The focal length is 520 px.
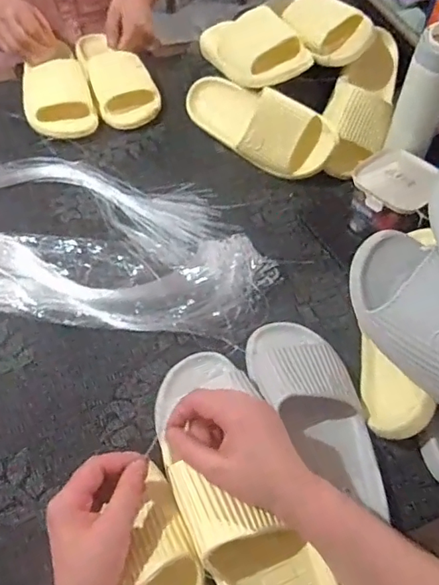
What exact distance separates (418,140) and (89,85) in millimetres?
530

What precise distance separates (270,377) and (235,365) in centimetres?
5.2

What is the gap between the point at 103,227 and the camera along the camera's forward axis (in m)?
0.73

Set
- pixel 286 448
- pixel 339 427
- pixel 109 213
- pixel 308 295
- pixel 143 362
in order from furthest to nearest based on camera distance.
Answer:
1. pixel 109 213
2. pixel 308 295
3. pixel 143 362
4. pixel 339 427
5. pixel 286 448

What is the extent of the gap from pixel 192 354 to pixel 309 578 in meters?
0.26

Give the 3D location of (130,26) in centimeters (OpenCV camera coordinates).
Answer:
(-14.5, -44.0, 87.9)

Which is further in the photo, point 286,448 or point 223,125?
point 223,125

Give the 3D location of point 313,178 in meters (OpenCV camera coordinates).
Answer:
(0.146, -0.174, 0.794)

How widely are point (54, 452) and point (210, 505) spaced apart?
204mm

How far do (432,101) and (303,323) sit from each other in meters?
0.38

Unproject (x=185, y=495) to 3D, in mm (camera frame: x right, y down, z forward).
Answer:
(-27, 169, 438)

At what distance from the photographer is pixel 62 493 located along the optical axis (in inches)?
17.03

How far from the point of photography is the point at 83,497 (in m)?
0.44

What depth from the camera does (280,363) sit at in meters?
0.57

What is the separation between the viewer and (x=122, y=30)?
87.7cm

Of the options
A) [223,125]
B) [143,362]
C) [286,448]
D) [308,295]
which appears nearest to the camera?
[286,448]

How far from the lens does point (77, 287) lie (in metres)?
0.66

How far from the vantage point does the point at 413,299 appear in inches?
18.98

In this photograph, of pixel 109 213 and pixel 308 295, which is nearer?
pixel 308 295

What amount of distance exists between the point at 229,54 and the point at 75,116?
0.26m

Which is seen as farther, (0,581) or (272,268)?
(272,268)

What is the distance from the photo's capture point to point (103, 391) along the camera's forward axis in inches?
23.35

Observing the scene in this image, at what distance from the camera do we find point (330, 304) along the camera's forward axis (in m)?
0.66
